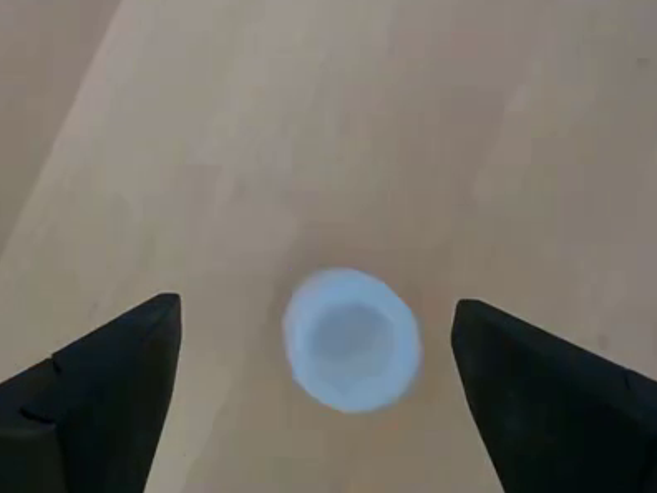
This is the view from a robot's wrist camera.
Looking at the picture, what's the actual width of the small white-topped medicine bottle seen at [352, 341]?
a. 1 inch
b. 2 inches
b. 2 inches
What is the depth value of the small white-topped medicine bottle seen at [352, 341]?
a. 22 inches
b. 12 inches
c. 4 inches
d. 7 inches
d. 7 inches
